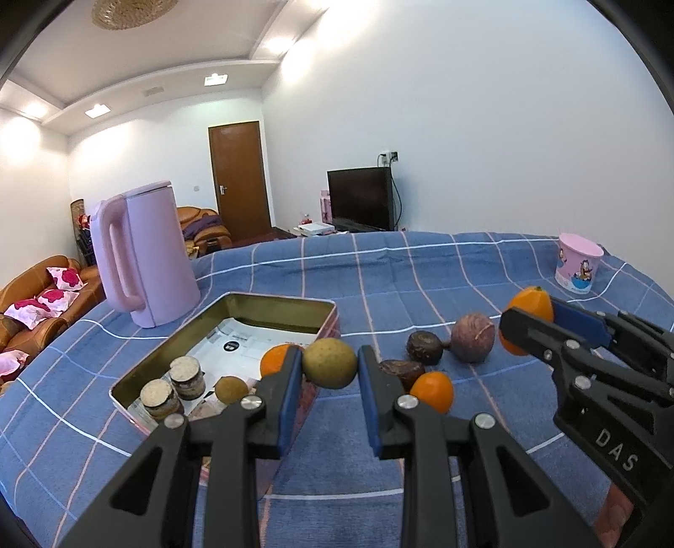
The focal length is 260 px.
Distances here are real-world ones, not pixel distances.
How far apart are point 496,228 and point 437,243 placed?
97.9 cm

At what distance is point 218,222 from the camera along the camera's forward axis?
3258 millimetres

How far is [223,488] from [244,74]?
444.7cm

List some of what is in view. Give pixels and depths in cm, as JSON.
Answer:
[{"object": "tin", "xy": [270, 300], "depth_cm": 29.3}, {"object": "greenish-brown fruit", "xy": [330, 363], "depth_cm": 10.8}, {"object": "desk", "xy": [421, 270], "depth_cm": 40.1}]

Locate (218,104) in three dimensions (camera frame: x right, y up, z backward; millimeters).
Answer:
(-1850, 3057, -3186)

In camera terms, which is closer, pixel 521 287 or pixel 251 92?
pixel 521 287

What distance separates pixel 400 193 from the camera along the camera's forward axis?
1652 mm

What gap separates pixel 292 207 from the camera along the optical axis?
11.440ft

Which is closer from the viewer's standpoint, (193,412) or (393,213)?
(193,412)

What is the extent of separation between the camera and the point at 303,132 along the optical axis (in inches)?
102.13

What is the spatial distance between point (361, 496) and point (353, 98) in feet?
7.553

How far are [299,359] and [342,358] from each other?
0.75 inches

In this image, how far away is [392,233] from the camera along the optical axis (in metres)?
0.441

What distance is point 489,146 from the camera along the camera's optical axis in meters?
0.956

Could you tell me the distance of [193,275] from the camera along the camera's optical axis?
414mm

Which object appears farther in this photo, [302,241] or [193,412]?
[302,241]

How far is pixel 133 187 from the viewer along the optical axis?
2949 millimetres

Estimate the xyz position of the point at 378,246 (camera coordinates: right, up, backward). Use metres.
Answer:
(0.081, 0.070, -0.423)
